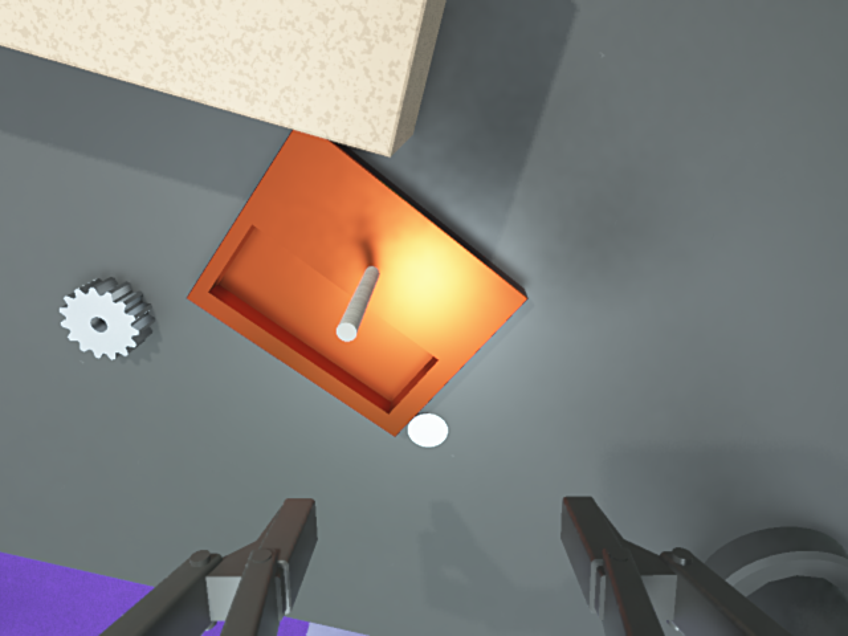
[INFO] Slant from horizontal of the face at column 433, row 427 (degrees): 0
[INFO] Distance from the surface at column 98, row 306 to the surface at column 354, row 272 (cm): 12
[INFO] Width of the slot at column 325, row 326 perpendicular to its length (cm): 4
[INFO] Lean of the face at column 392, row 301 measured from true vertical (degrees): 90
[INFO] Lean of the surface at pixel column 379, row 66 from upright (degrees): 90
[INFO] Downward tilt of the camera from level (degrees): 66
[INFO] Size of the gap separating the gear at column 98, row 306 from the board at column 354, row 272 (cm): 3
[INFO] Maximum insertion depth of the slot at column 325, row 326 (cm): 1
